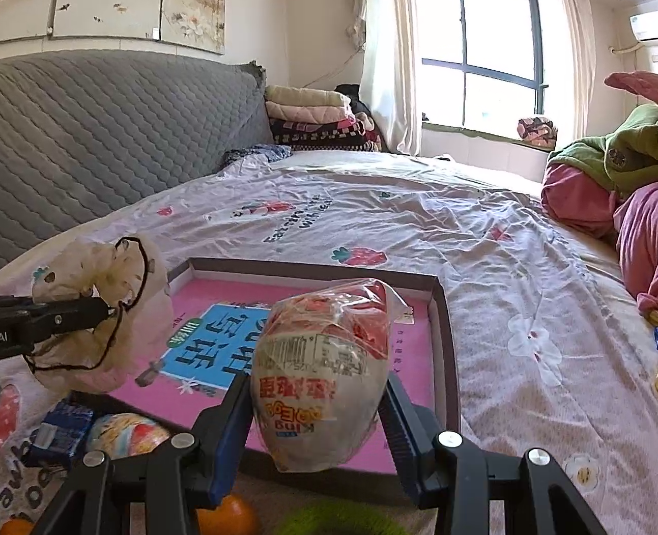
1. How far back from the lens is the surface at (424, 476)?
I'd say 6.3 centimetres.
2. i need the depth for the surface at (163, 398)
That's 20.0 centimetres.
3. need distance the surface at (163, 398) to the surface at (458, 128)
Close to 292.1 centimetres.
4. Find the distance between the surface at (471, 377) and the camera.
It's 22.5 centimetres away.
